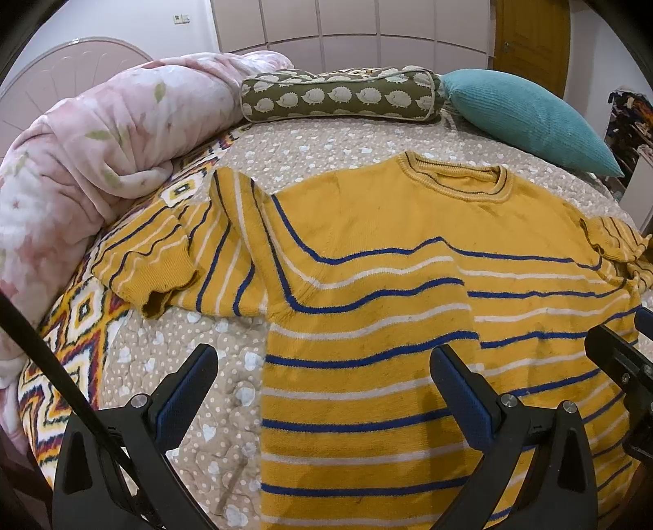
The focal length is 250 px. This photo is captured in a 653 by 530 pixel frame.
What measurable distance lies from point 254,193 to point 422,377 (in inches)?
8.08

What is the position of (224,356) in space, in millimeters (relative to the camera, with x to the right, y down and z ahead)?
(-74, 61, 167)

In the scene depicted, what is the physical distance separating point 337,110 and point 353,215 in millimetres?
313

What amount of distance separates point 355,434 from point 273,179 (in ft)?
0.985

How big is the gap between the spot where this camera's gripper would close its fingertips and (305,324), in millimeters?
40

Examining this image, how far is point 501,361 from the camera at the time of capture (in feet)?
0.433

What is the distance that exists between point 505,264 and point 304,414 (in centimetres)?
20.4

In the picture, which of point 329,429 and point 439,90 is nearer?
point 329,429

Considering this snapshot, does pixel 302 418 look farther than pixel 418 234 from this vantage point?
No

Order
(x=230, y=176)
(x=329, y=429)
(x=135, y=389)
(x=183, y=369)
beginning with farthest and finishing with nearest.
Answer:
(x=230, y=176) > (x=135, y=389) > (x=329, y=429) > (x=183, y=369)

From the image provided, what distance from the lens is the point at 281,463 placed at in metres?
0.112

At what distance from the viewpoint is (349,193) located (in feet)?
0.811

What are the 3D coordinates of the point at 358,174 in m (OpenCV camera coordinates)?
(0.037, -0.110, 0.262)

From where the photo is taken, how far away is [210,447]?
12.4 centimetres

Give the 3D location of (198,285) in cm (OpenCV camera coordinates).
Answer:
(-11.0, 1.1, 20.0)

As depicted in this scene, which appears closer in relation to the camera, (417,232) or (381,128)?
(417,232)

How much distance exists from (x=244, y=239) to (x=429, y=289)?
0.144m

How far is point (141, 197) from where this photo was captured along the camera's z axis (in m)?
0.350

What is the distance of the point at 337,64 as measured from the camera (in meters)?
1.443

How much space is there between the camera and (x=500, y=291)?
0.556 feet

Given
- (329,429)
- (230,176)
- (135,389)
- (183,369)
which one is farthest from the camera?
(230,176)

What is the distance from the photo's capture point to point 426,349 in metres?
0.133

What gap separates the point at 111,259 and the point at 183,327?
12.9 cm

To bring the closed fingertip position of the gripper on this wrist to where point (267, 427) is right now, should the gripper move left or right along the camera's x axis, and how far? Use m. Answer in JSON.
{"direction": "left", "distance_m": 0.034}

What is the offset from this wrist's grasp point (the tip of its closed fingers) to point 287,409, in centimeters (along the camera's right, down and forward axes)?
(-2.2, 4.8, 0.4)

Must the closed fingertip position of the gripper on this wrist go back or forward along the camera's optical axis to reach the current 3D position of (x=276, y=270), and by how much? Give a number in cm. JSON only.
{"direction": "forward", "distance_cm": 5.2}

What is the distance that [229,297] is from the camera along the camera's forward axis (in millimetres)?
181
